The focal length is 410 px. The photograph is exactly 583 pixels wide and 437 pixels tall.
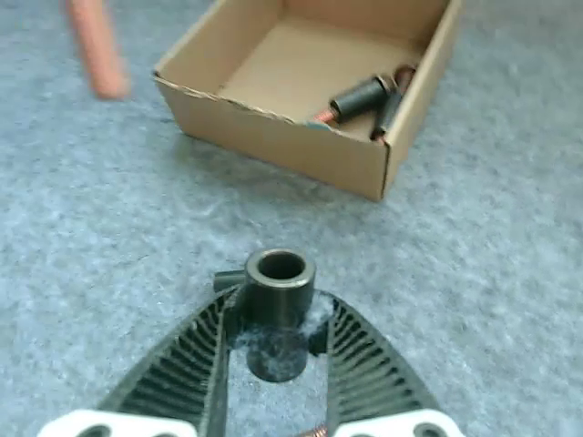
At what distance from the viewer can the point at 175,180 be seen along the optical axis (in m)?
0.267

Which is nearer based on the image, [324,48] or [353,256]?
[353,256]

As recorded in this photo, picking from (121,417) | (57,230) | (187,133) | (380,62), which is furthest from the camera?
(380,62)

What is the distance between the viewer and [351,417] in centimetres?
8.0

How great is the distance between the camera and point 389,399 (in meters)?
0.083

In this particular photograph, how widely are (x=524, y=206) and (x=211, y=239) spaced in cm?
18.0

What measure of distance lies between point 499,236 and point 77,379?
9.09 inches

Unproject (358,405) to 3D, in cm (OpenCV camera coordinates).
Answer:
(1.1, 3.7, 8.2)

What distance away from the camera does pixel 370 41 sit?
1.050 ft

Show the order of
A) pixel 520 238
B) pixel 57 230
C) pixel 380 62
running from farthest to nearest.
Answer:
pixel 380 62, pixel 57 230, pixel 520 238

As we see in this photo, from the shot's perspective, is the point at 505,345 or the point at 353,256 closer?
the point at 505,345

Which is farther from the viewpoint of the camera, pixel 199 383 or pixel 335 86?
pixel 335 86

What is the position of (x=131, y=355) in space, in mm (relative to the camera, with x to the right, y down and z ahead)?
(-86, 69, 208)

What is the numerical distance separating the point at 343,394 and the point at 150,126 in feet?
0.861

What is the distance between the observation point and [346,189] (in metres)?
0.251

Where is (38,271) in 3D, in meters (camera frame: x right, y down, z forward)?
(-0.152, 0.031, 0.238)

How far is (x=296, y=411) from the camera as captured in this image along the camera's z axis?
188 mm

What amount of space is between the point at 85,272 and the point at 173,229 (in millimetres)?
54

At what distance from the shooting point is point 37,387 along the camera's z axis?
0.203 metres

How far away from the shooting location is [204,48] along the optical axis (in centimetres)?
27.5

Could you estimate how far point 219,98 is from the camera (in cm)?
23.1

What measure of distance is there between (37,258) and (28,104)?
14.9 cm

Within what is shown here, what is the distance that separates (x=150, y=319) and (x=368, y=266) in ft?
0.391
